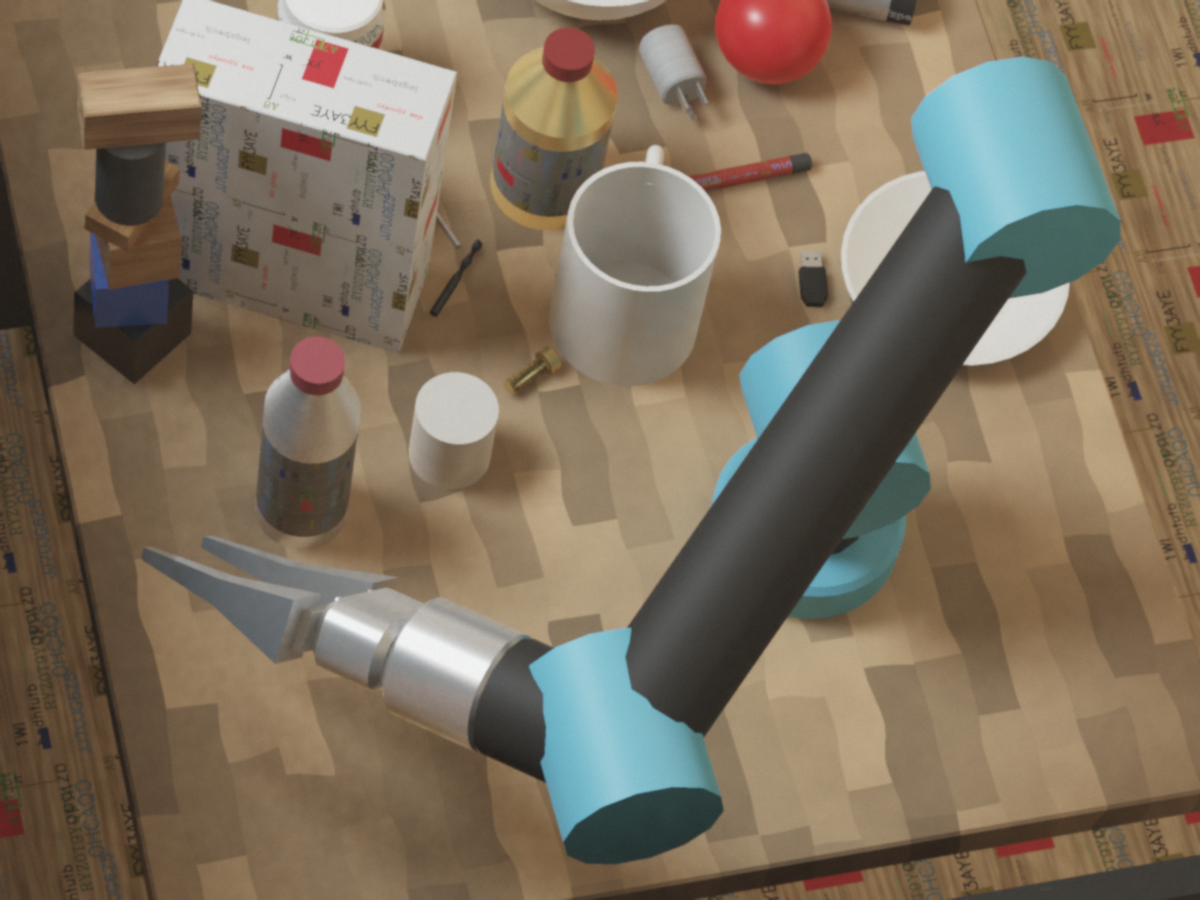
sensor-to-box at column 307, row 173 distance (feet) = 8.3
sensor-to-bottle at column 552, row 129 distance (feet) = 8.6
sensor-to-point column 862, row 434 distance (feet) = 7.5
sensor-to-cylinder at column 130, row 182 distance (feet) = 8.1
